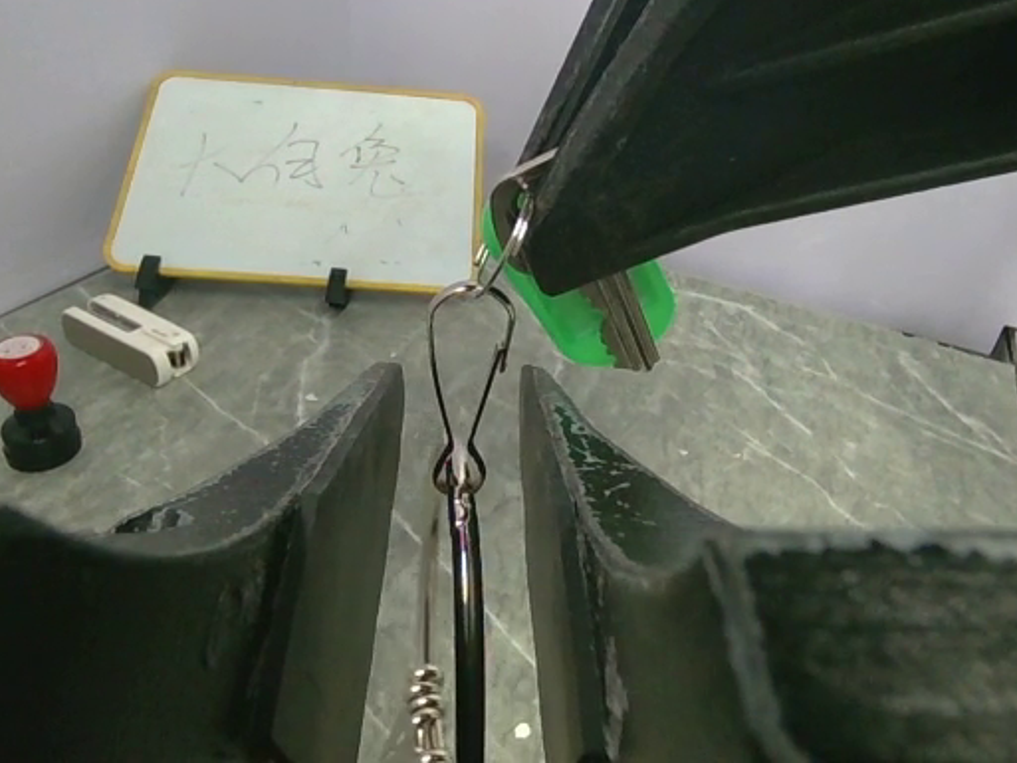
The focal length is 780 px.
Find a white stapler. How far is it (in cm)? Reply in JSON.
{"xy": [123, 335], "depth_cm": 53.0}
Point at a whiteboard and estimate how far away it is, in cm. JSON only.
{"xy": [260, 179], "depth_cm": 66.0}
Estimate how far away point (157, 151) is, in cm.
66.0
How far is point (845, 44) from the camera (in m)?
0.095
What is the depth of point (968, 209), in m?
0.660
